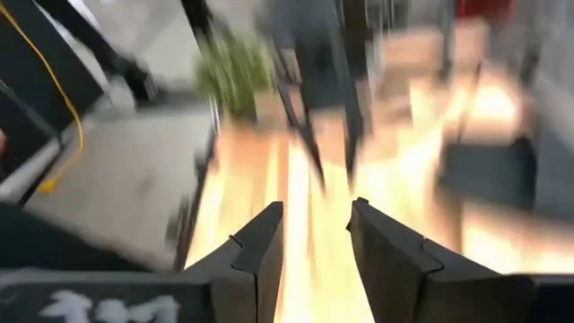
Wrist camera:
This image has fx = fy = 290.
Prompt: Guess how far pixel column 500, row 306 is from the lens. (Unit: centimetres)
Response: about 3.9 cm

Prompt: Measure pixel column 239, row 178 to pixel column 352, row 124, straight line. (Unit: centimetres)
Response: about 36.1 cm

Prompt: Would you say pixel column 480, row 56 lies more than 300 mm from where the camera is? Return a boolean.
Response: true

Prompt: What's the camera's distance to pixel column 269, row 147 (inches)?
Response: about 27.1 in

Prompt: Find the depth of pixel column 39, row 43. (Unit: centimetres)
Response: about 205.3 cm

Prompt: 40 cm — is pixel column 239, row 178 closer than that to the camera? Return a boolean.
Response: false

